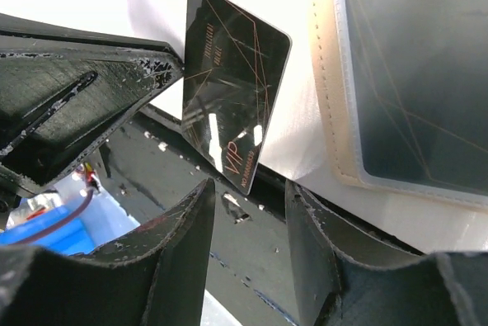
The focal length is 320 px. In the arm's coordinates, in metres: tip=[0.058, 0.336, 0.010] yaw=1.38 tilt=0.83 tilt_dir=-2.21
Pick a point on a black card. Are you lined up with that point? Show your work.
Black card: at (236, 52)
Where the gripper would land, going straight down: (256, 181)
Offset right in the image ≈ -0.009 m
Offset up in the image ≈ 0.059 m
Image right, in the arm's axes = (cos(yaw), sin(yaw)) = (cos(1.38), sin(1.38)) = (0.190, 0.982)
Image up, in the arm's axes = (-sin(yaw), cos(yaw)) = (-0.982, 0.190)
Move = offset right * image right + offset up * image up = -0.009 * (0.190, 0.982) + 0.059 * (-0.982, 0.190) = (-0.060, 0.002) m
New position = tip + move = (0.058, 0.336) + (-0.060, 0.002) = (-0.002, 0.338) m
Length of the move = sqrt((-0.060)^2 + 0.002^2) = 0.060 m
Lined up (within 0.02 m)? 0.060 >= 0.02, so no
